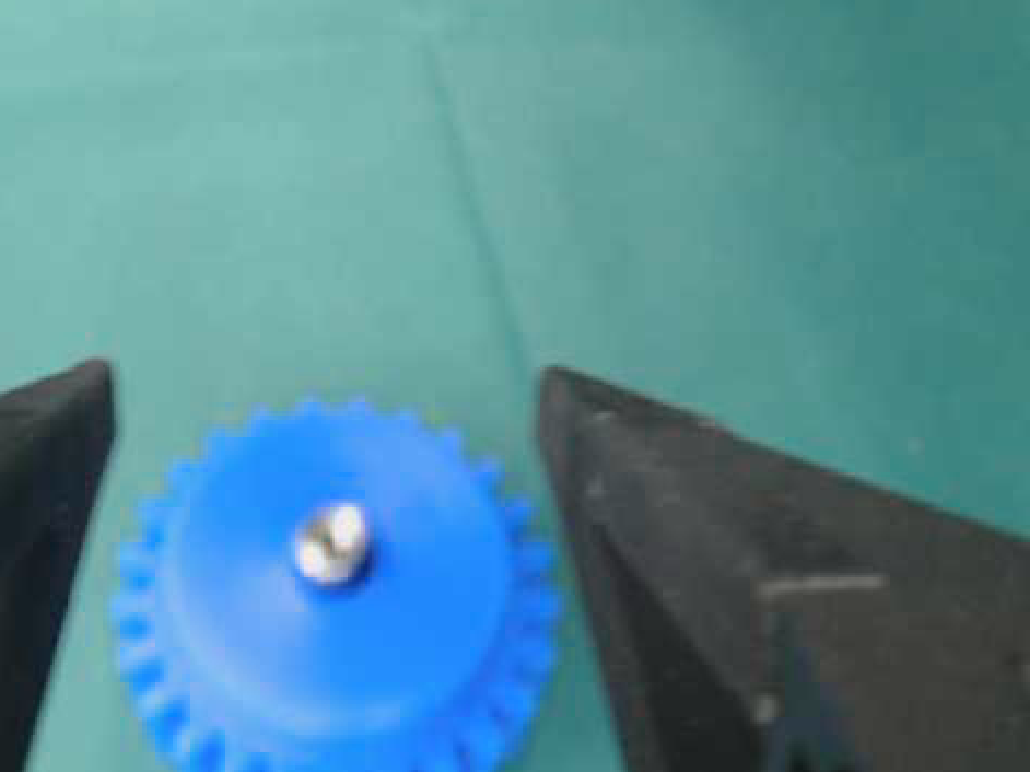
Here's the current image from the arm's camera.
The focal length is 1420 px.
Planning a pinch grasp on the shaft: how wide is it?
12 millimeters.
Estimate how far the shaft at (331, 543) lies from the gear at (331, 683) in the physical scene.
23 millimeters.
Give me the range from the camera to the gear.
230 millimeters.
